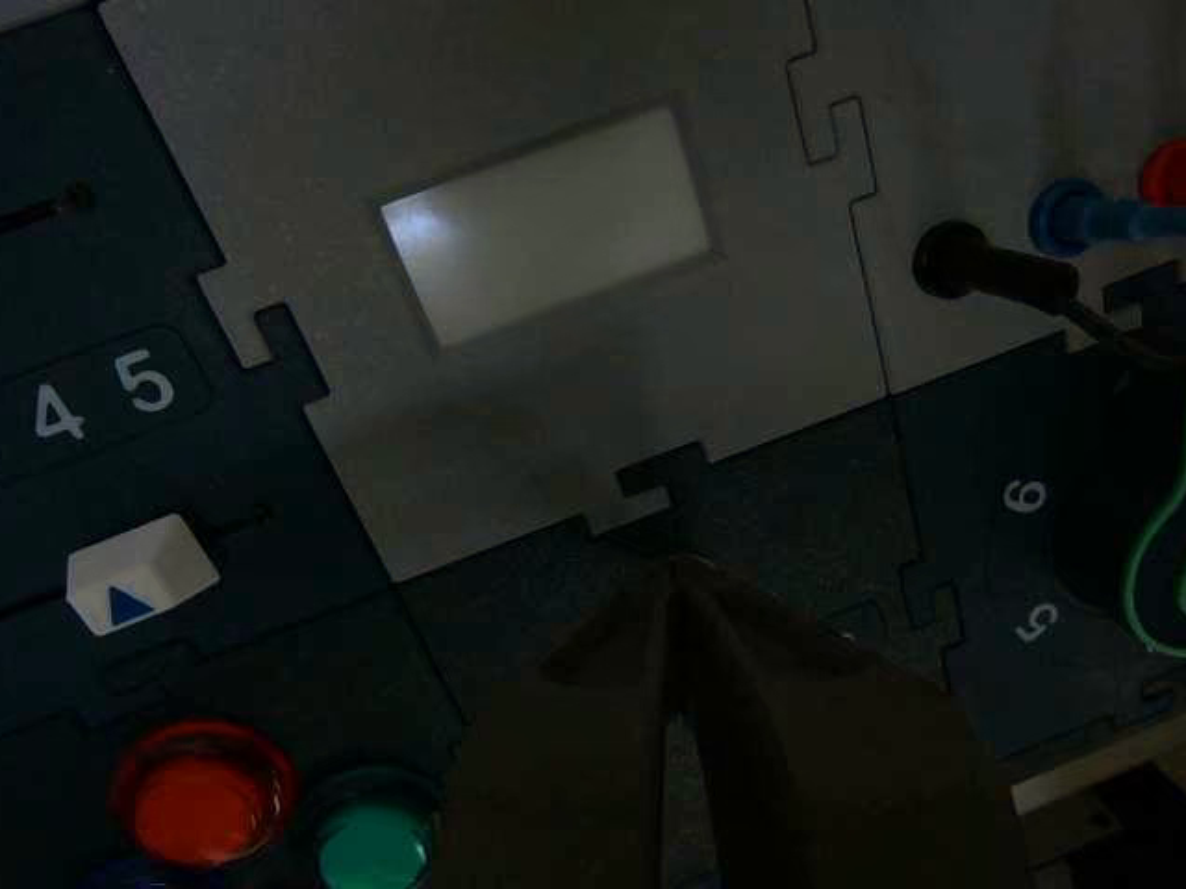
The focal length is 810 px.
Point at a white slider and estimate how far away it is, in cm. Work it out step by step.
Location: (139, 573)
Edges: (121, 534), (154, 616)
Size in the image = √((154 − 121)² + (616 − 534)²) = 88 px
Real size ≈ 1.4 cm
Distance = focal length × real size / size in the image = 810 × 1.4 / 88 = 12.9 cm
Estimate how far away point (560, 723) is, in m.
0.079
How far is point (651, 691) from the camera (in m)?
0.087
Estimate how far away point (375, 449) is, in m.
0.132
